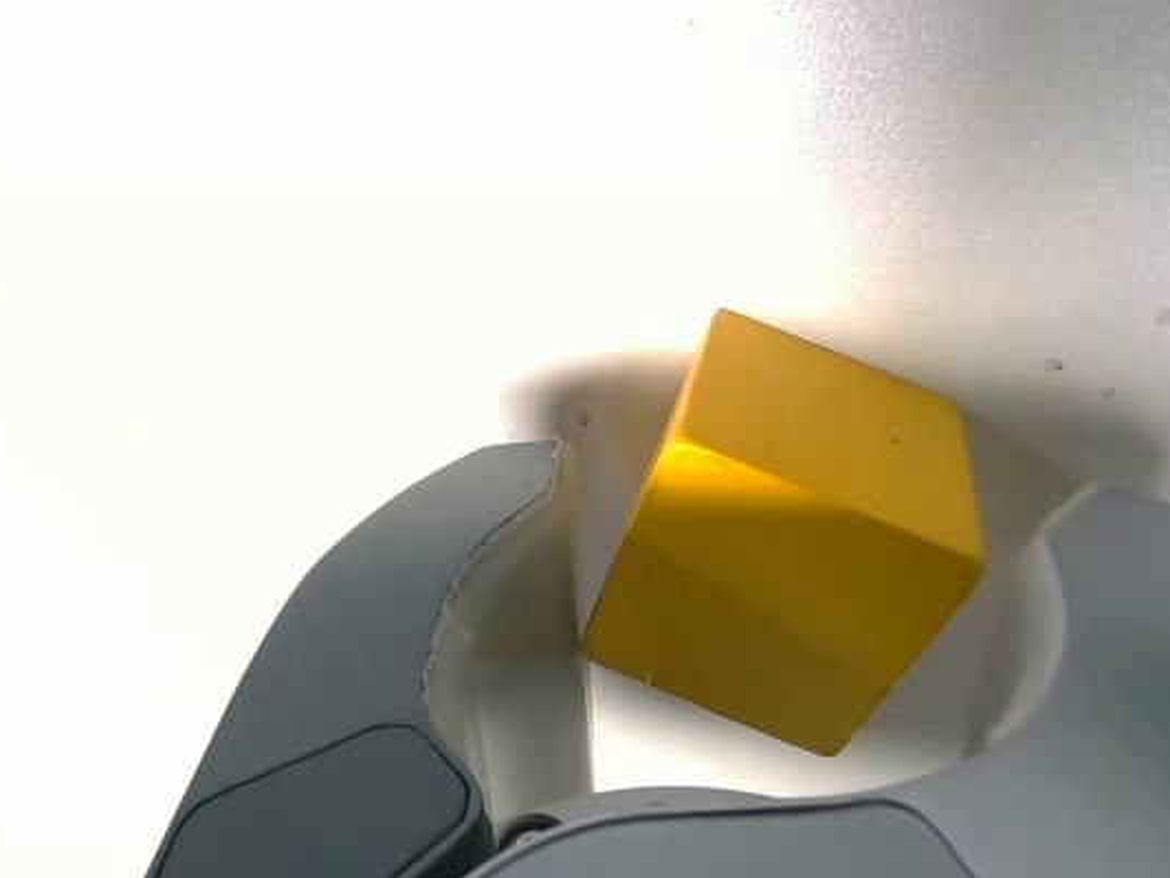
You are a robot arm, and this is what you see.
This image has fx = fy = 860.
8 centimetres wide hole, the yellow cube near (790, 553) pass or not Yep.
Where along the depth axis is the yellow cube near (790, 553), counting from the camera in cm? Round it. 10
